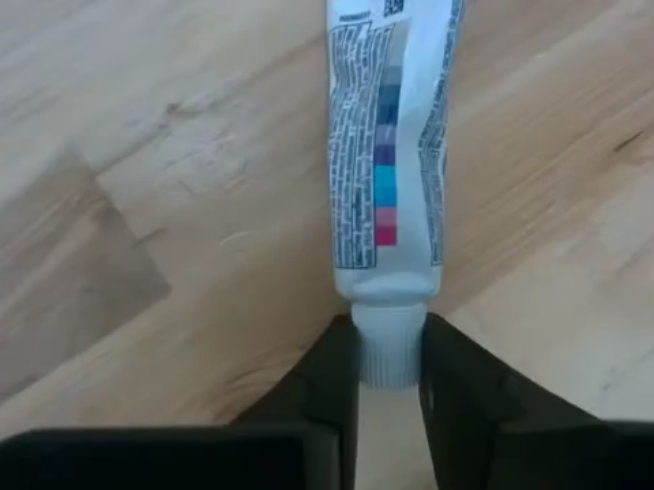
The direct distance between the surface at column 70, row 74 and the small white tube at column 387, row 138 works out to 6.5 centimeters.
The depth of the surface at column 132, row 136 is 9.3 centimeters.
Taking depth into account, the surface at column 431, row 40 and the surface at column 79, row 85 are 7.1 centimeters apart.
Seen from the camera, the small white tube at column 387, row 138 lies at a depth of 8.5 centimeters.
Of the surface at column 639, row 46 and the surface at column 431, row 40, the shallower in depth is the surface at column 431, row 40.
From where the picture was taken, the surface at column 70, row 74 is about 9.1 centimeters away.
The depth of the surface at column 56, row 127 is 9.1 centimeters.
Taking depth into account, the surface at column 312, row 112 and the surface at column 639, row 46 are 8.3 centimeters apart.
